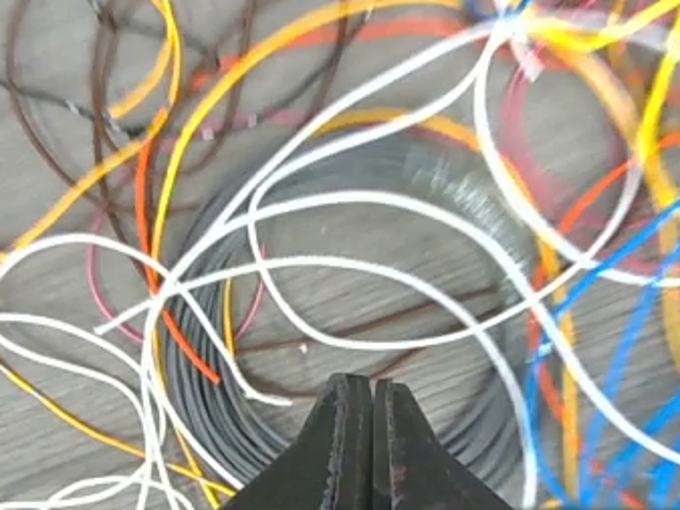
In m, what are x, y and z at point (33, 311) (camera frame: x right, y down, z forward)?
(-0.093, 0.018, 0.246)

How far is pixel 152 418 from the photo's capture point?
0.804 feet

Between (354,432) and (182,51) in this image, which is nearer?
(354,432)

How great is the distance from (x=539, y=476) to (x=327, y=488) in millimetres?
167

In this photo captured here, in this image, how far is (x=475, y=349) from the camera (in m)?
0.240

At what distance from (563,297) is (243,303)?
0.097 metres

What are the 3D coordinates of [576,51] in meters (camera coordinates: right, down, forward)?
(0.069, -0.059, 0.232)

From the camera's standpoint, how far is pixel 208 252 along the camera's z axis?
0.237 m

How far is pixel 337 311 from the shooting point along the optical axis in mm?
242

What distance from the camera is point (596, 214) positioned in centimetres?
23.7

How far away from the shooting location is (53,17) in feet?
0.796

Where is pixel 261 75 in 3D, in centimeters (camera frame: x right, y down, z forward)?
(-2.3, -5.3, 24.0)

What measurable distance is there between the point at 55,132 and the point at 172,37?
0.045 m

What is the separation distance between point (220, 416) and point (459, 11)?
13.9 centimetres

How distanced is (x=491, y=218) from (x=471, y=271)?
1.7cm

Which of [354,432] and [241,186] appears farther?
[241,186]

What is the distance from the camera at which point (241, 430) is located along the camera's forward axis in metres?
0.236

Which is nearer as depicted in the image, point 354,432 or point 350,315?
point 354,432

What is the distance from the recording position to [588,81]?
0.773 ft

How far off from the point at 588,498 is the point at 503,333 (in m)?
0.058

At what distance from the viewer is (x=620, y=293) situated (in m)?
0.237
